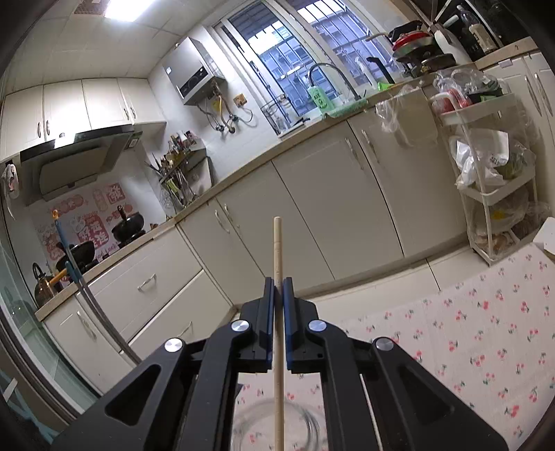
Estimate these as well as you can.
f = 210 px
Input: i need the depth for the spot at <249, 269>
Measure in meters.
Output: The camera is 1.21 meters from the spot at <249, 269>.
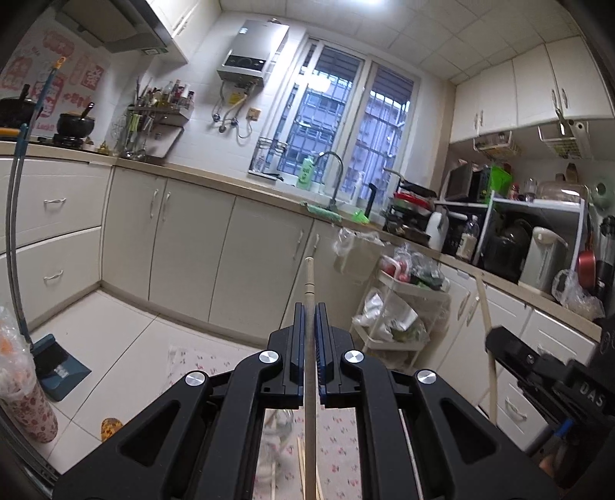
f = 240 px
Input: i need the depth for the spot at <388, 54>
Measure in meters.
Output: The camera is 1.43 meters from the spot at <388, 54>.
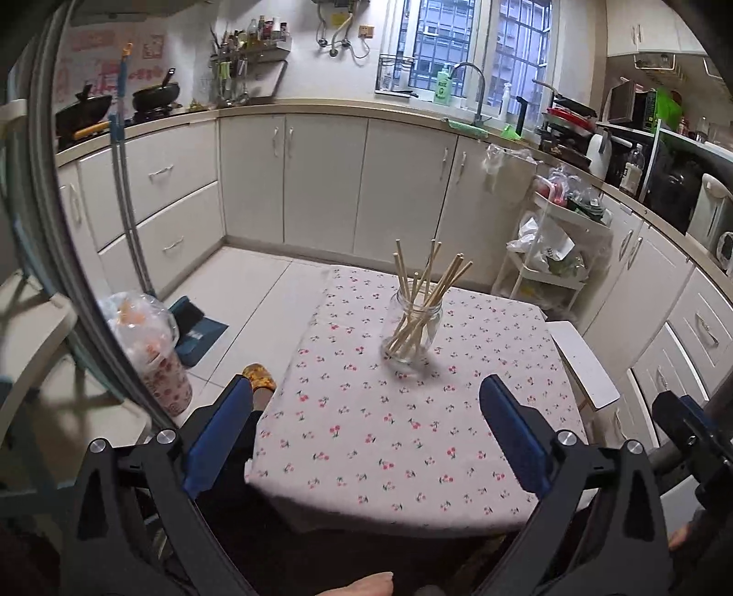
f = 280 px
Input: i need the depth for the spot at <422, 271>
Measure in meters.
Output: The camera is 1.40 meters from the spot at <422, 271>.
